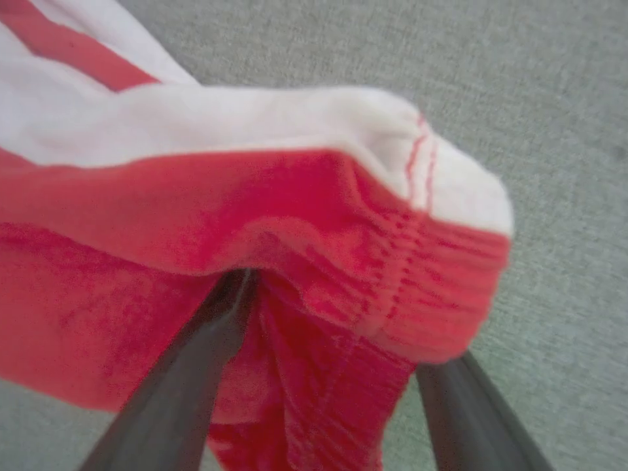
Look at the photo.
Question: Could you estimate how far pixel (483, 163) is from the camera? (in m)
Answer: 0.093

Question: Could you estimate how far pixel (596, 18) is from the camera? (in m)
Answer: 0.090

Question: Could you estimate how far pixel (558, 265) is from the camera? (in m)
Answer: 0.093

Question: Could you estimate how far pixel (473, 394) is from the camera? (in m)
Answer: 0.066

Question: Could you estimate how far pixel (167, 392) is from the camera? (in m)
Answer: 0.062

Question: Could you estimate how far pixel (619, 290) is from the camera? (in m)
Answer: 0.092

